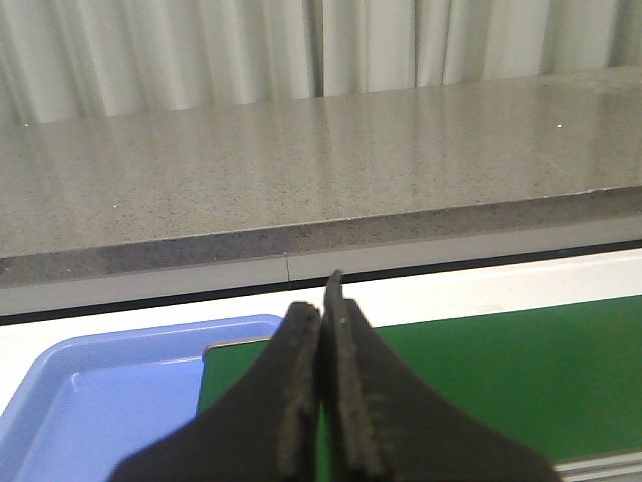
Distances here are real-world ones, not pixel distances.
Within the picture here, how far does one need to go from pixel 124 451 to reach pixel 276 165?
1.528 ft

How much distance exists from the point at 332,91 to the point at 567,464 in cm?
99.3

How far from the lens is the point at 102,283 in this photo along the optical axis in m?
0.605

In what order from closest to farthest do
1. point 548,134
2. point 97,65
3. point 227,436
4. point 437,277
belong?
point 227,436 < point 437,277 < point 548,134 < point 97,65

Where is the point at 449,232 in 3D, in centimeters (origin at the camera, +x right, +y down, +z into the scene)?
(16.0, 1.7, 61.6)

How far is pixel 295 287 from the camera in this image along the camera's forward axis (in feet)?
2.101

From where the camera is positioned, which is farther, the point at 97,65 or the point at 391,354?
the point at 97,65

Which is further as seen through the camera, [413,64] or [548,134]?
[413,64]

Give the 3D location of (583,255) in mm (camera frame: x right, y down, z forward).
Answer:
(344, 48, 652)

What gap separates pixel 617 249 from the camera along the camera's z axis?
2.142 ft

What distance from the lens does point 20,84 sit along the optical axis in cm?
111.8

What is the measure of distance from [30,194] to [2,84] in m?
0.547

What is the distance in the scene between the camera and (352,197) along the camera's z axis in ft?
2.131

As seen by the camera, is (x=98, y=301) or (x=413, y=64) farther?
(x=413, y=64)

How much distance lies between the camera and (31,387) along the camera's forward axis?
47.0 centimetres

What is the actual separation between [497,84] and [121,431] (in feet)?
3.433

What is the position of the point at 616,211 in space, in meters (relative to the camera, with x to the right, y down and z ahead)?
(0.368, -0.009, 0.620)

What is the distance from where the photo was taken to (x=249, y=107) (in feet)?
3.768

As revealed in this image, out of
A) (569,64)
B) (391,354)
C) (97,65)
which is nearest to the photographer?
(391,354)

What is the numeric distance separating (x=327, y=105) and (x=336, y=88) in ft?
0.342

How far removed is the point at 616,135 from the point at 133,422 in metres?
0.766

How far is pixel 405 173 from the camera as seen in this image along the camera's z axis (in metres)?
0.710

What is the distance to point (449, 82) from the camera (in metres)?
1.201
